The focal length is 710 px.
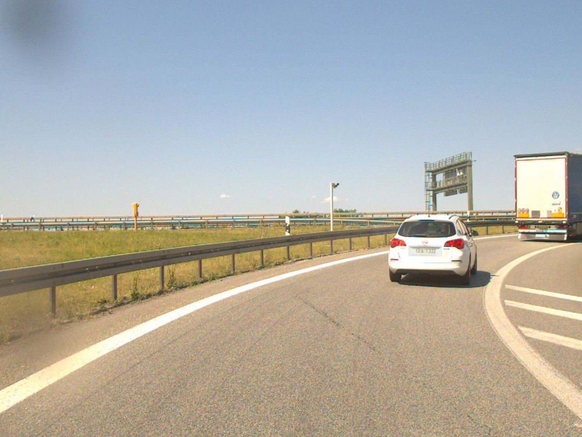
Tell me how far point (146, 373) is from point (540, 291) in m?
9.99

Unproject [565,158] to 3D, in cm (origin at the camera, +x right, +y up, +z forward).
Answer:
(1262, 260, 3247)

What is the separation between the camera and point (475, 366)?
7.36m

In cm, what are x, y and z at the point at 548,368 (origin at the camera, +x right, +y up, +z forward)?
(263, -146, 725)

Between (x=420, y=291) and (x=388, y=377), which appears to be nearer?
(x=388, y=377)

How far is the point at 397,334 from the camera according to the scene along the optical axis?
9.09 metres

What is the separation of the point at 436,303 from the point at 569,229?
2400 centimetres

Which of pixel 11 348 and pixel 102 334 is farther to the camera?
pixel 102 334

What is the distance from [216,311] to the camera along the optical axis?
10753mm

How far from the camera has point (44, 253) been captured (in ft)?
79.3

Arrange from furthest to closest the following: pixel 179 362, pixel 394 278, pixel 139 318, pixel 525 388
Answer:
pixel 394 278 → pixel 139 318 → pixel 179 362 → pixel 525 388

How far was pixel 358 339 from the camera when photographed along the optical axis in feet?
28.6

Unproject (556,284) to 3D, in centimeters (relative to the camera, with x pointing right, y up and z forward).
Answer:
(590, -140, 1574)

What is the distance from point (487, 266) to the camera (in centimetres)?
2022

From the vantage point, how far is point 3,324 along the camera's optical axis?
9.36 meters

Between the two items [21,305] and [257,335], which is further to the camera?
[21,305]

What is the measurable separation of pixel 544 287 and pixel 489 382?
9048mm

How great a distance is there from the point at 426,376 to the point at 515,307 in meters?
5.79

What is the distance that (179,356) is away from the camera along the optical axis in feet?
24.3

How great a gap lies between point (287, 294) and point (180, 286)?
2216 mm

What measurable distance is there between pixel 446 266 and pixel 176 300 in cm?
574

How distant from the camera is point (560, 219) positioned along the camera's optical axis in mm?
32614

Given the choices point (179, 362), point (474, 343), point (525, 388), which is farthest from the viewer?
point (474, 343)
